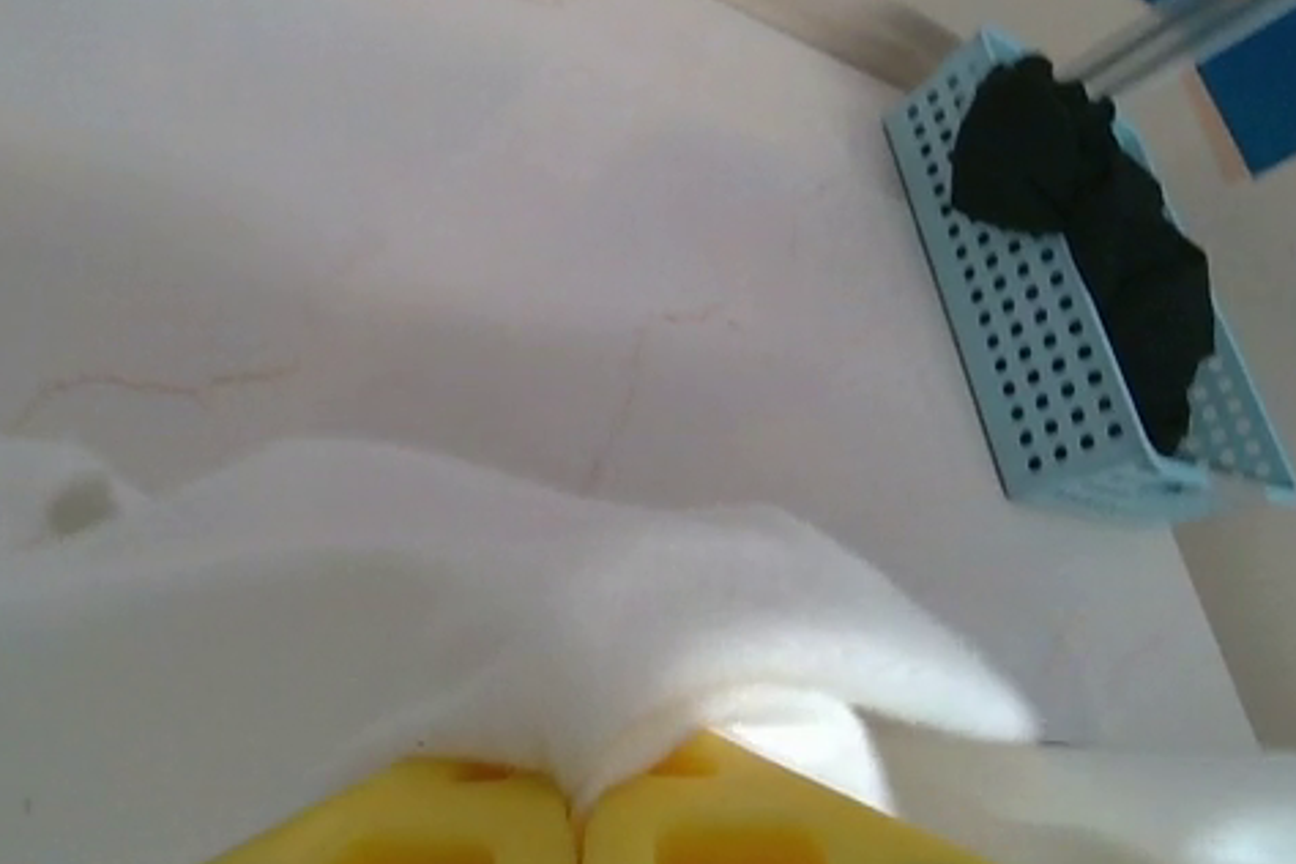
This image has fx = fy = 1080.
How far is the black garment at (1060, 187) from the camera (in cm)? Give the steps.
Actual size ≈ 19.0 cm
Opposite edges: (980, 90), (1203, 359)
Size in pixels = √((1203 - 980)² + (359 - 90)²) = 349 px
Depth = focal length × actual size / size in pixels = 1080 × 19.0 / 349 = 58.8 cm
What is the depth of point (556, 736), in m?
0.083
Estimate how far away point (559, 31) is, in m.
0.503
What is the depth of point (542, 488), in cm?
37.6
